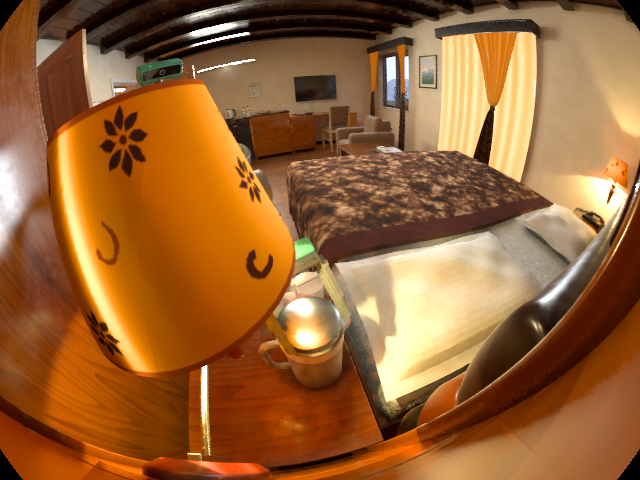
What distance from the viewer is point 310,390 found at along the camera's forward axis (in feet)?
1.507

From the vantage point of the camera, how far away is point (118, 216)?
0.087 meters

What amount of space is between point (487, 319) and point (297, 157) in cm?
418.1

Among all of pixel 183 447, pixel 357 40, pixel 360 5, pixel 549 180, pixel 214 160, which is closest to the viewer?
pixel 214 160

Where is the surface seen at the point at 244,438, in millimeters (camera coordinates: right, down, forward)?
(-167, 439, 356)

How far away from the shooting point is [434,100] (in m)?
2.708

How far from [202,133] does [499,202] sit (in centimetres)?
154.0

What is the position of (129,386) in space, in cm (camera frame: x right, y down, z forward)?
(-63.6, 48.9, 46.8)

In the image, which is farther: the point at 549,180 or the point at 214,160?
the point at 549,180

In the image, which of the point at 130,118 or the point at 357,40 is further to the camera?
the point at 357,40

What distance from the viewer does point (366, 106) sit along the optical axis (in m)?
4.644

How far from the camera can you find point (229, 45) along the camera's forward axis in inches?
116.66

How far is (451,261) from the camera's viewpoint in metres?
0.640

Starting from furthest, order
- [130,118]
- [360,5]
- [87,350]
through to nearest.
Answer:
[360,5] > [87,350] > [130,118]

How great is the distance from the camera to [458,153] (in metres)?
1.978

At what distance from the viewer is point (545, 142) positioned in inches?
51.40

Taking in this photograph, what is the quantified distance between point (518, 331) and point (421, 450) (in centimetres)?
13.6

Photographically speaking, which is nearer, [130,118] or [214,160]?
[130,118]

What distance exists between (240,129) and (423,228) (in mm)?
4023

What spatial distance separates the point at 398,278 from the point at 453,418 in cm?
57.9

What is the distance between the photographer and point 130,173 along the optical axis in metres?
0.087

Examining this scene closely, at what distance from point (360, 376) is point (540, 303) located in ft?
2.208

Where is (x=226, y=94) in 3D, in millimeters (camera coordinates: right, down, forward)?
(-1918, -2985, 3801)
